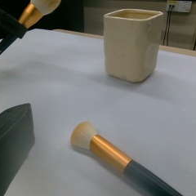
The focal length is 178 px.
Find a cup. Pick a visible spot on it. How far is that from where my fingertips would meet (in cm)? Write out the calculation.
Where the fingertips would meet: at (117, 107), depth ≈ 11.2 cm
Cup: at (132, 43), depth ≈ 27.3 cm
Forward = object depth − fingertip depth = 27.3 − 11.2 = 16.1 cm
Right of the fingertips ≈ 3.6 cm
Down from the fingertips ≈ -9.0 cm
Straight-line distance = √(forward² + right² + down²) = √(16.1² + 3.6² + (-9.0)²) = 18.8 cm
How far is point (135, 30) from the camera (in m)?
0.261
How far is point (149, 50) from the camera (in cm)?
29.1
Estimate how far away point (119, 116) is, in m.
0.248
